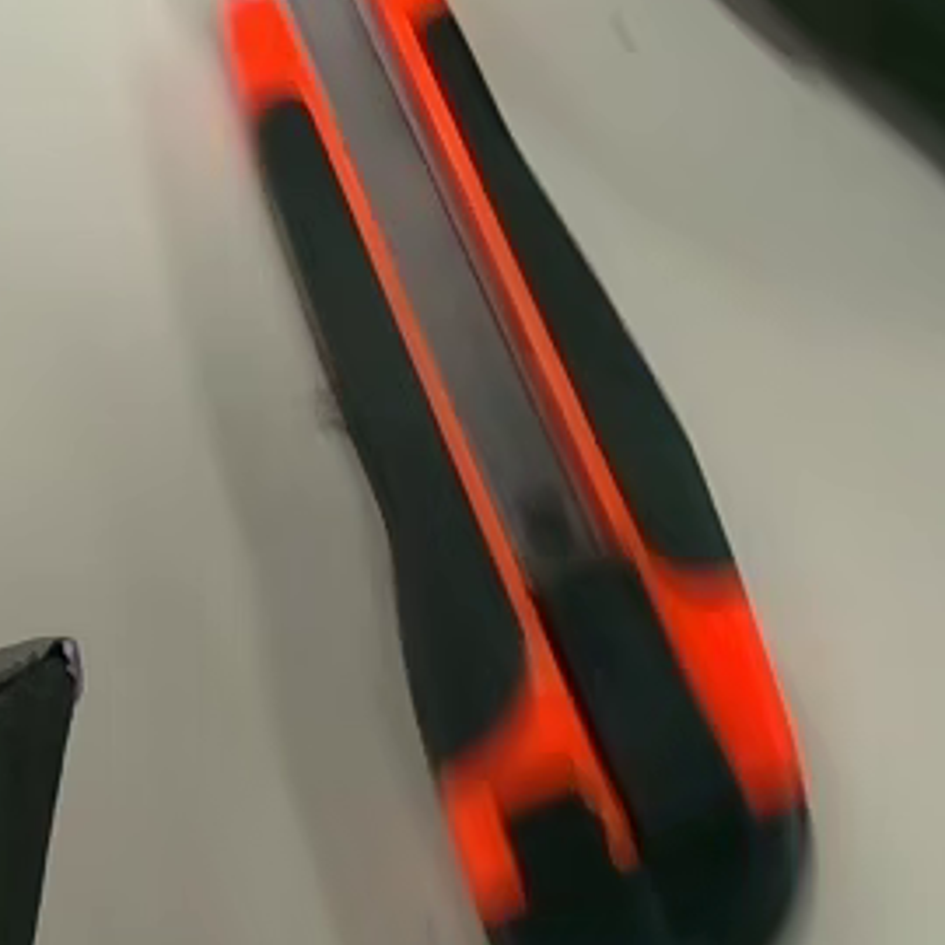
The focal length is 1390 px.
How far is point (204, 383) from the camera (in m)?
0.166
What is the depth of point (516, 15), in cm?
18.0
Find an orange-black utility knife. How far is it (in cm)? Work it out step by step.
Pixel: (593, 680)
Edges: (373, 489), (665, 405)
Size in pixels = sqrt((665 - 373)^2 + (489 - 405)^2) = 304 px
Real size: about 3.4 cm
Depth = focal length * real size / size in pixels = 1390 * 3.4 / 304 = 15.5 cm
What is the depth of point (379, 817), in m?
0.152
